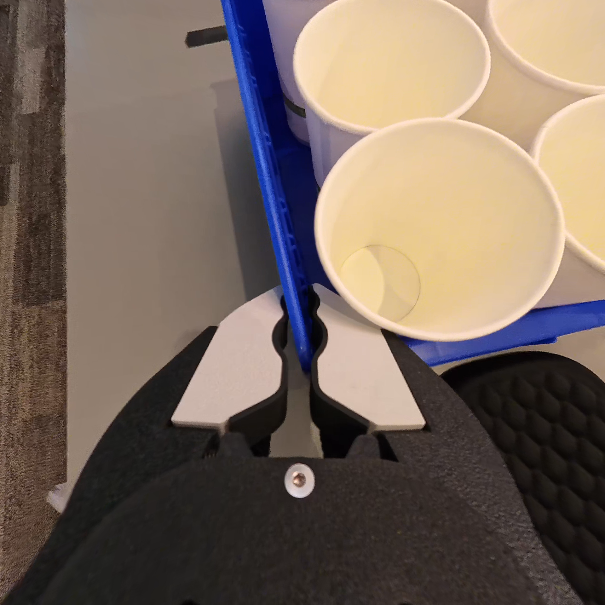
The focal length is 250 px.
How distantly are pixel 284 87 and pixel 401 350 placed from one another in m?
0.21

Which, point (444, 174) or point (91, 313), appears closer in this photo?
point (444, 174)

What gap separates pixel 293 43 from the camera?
155 millimetres

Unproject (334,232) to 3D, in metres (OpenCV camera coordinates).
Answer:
(0.016, -0.035, 0.125)

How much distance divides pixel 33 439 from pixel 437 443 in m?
1.33

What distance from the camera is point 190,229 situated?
0.739 feet

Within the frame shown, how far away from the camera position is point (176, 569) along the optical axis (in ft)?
0.13

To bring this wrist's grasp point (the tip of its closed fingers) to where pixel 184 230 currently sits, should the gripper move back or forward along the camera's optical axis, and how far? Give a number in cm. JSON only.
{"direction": "forward", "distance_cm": 8.1}

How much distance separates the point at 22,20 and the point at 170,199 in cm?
237.3

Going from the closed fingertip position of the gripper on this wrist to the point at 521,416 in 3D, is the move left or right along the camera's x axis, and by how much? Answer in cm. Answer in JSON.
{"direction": "right", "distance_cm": 14.2}

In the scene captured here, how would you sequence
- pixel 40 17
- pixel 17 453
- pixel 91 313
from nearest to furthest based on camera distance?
pixel 91 313 → pixel 17 453 → pixel 40 17

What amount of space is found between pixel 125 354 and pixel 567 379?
318mm

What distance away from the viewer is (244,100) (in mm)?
127

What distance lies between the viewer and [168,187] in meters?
0.24

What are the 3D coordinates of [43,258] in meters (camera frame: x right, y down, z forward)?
(-1.065, -0.180, 1.046)

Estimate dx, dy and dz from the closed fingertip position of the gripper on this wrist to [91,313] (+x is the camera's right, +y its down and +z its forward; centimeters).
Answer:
(-17.3, 1.7, 6.5)

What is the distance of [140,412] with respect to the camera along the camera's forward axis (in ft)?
0.21

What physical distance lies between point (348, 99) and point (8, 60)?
2.29 meters

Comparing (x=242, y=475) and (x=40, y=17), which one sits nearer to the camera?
(x=242, y=475)

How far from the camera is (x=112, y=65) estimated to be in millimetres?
275

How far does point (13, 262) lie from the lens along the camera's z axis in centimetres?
104.8

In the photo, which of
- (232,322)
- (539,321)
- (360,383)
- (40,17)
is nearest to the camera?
(360,383)

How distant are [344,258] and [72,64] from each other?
1.237 feet

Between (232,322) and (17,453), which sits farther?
(17,453)

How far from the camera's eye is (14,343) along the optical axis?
96.3cm

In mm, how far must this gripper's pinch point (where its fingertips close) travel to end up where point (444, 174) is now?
88

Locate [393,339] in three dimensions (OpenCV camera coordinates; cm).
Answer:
(3.3, 1.3, 9.2)
